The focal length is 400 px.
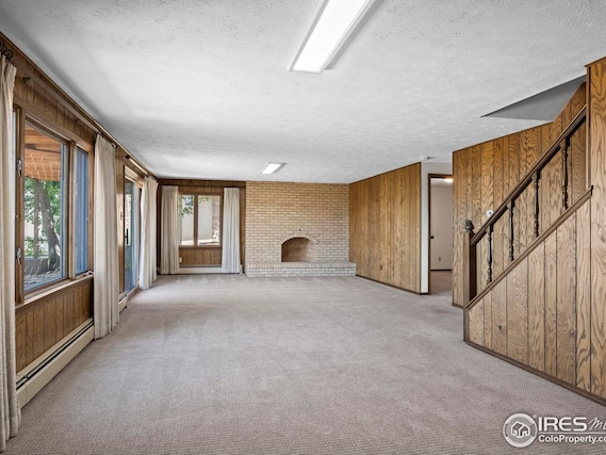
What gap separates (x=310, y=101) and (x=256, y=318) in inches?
117

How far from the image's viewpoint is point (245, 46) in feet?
8.34

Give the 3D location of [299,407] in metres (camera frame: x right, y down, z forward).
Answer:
(-0.02, 1.22, 2.69)

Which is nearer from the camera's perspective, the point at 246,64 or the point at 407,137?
the point at 246,64

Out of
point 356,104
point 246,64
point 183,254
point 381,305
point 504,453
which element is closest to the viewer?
point 504,453

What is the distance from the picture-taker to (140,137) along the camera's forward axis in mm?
5149

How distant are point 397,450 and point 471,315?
2360mm

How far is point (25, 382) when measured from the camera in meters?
2.73

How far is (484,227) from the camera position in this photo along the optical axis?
4.22 m

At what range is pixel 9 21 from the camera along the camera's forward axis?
7.20 feet

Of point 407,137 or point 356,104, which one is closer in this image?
point 356,104

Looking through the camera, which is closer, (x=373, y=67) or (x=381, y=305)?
(x=373, y=67)

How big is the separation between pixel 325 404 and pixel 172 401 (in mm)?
1073

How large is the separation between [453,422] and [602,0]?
2.49 m

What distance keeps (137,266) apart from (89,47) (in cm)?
581

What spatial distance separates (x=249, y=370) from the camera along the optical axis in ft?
11.1

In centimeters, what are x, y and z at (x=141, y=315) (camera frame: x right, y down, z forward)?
(-223, 121, 541)

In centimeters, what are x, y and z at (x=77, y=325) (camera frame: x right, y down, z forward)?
(-231, 100, 402)

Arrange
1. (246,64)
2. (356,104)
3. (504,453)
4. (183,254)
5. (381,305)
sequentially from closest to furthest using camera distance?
(504,453) < (246,64) < (356,104) < (381,305) < (183,254)

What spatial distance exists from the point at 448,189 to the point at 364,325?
7.97 m

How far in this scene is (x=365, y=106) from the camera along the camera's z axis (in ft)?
12.5

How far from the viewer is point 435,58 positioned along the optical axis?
9.05 ft

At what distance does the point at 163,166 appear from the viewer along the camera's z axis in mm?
7736
